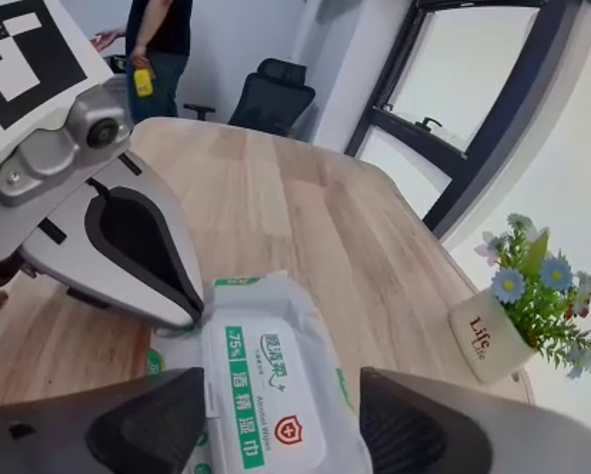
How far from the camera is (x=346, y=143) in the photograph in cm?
146.0

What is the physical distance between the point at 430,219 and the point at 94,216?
36.59 inches

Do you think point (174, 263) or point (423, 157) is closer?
point (174, 263)

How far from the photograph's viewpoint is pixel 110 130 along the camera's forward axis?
82 millimetres

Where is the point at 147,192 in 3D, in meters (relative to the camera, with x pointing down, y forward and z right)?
(-0.031, 0.120, -0.092)

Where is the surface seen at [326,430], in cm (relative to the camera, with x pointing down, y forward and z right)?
(11.1, 9.5, 2.0)

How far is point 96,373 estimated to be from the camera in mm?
99

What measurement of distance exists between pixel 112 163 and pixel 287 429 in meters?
0.184

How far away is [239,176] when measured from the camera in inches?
14.98

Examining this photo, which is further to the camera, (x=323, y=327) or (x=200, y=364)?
(x=323, y=327)

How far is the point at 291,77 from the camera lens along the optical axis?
1332 mm

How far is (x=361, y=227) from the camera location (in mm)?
375

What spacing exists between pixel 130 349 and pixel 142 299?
0.075 m

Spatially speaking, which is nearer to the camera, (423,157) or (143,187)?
(143,187)

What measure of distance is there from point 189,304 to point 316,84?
184.8 cm

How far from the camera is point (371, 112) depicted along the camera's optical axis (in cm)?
130.2

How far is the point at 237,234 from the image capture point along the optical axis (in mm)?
261

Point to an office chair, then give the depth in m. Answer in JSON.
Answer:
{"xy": [271, 96], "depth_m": 1.384}
